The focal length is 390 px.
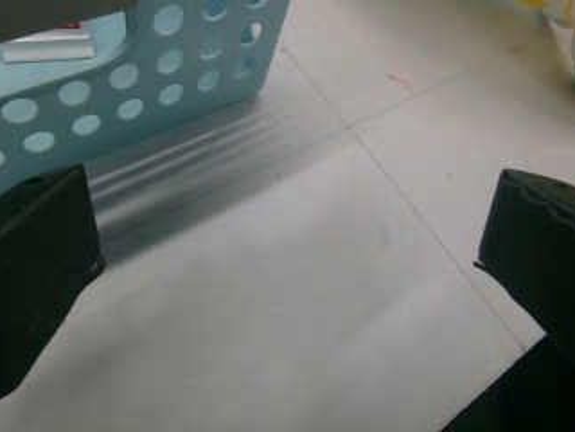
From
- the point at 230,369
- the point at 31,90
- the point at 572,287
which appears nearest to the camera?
the point at 572,287

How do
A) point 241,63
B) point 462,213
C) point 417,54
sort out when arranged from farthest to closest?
point 417,54, point 462,213, point 241,63

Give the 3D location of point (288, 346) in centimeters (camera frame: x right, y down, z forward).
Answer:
(0.0, 4.3, 12.8)

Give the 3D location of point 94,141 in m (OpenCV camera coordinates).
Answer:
(-0.068, -0.026, 0.132)

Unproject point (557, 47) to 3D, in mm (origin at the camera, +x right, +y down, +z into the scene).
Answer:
(152, -95, 229)

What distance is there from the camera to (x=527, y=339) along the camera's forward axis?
0.483 ft

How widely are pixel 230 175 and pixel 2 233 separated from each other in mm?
97

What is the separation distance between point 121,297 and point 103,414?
3.4 centimetres

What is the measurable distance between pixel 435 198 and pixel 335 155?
0.149ft

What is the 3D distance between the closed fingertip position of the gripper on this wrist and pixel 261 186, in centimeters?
4.5

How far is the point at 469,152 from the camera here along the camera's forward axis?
0.182 metres

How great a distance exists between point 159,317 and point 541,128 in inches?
7.74

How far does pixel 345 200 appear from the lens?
157 mm

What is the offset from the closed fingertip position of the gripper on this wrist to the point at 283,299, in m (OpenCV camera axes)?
(0.001, 0.033, 0.026)

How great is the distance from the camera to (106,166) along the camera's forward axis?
141 mm

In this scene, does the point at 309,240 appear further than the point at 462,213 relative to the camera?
No

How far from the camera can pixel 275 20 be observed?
0.436ft

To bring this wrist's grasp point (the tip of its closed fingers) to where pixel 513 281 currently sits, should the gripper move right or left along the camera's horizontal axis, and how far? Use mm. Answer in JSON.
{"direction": "right", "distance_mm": 49}

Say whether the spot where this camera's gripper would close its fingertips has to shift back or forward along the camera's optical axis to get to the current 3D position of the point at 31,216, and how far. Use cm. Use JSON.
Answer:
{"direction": "back", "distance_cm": 4.4}

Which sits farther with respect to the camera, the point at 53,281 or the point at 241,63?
the point at 241,63

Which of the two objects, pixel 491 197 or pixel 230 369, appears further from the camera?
pixel 491 197

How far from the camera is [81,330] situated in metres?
0.116

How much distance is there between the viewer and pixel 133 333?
0.119 metres

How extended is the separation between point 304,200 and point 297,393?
0.225 feet

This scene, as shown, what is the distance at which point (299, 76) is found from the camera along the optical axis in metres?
0.180

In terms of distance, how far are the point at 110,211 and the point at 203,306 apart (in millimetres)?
47

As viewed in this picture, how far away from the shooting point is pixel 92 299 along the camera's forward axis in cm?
12.0
